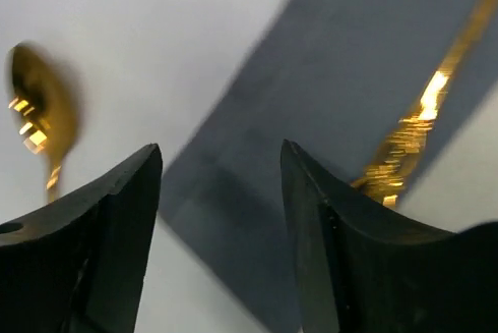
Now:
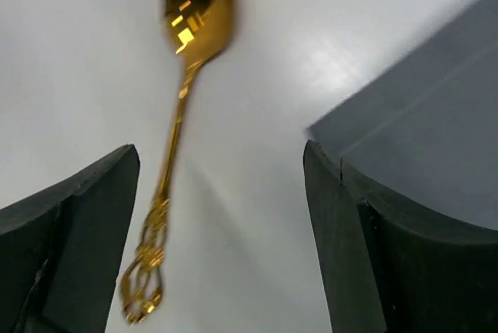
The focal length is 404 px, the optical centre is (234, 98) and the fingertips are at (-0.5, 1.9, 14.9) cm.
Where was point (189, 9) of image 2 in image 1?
[32, 115]
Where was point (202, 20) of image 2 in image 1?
[47, 124]
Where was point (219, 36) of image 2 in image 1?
[65, 135]
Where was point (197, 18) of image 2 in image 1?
[42, 123]
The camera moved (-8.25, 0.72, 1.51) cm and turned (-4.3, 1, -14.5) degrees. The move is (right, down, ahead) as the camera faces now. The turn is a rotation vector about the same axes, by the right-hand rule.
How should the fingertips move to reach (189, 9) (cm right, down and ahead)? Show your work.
Match in image 1: (32, 115)
Lens distortion: small
Corrected for the turn = (32, 115) rotated by (4.3, -1, 14.5) degrees = (28, 32)
Shift in x = 28 − 189 = -161 px
Pixels from centre = 28 − 234 = -206 px
Depth = (focal length × move right − pixels from centre × move ahead) ÷ shift = (404 × (-8.25) − (-206) × 1.51) ÷ (-161) = (-3333 − (-311.06)) ÷ (-161) = -3021.94 ÷ (-161) = 18.8 cm
Right of the camera = (x − centre x) × depth ÷ focal length = (189 − 234) × 18.8 ÷ 404 = -2.1 cm
Down from the camera = (y − centre y) × depth ÷ focal length = (9 − 98) × 18.8 ÷ 404 = -4.1 cm
Offset = (right, down, depth) − fingertips = (-2.1, -4.1, 18.8) − (-0.5, 1.9, 14.9) = (-1.6, -6.0, 3.9) cm
Between the fingers? no
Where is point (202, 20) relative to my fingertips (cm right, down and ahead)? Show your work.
Match in image 1: (47, 124)
Lens distortion: small
Corrected for the turn = (47, 124) rotated by (4.3, -1, 14.5) degrees = (41, 45)
Shift in x = 41 − 202 = -161 px
Pixels from centre = 41 − 234 = -193 px
Depth = (focal length × move right − pixels from centre × move ahead) ÷ shift = (404 × (-8.25) − (-193) × 1.51) ÷ (-161) = (-3333 − (-291.43)) ÷ (-161) = -3041.57 ÷ (-161) = 18.9 cm
Right of the camera = (x − centre x) × depth ÷ focal length = (202 − 234) × 18.9 ÷ 404 = -1.5 cm
Down from the camera = (y − centre y) × depth ÷ focal length = (20 − 98) × 18.9 ÷ 404 = -3.6 cm
Offset = (right, down, depth) − fingertips = (-1.5, -3.6, 18.9) − (-0.5, 1.9, 14.9) = (-1.0, -5.5, 4.0) cm
Between the fingers? no
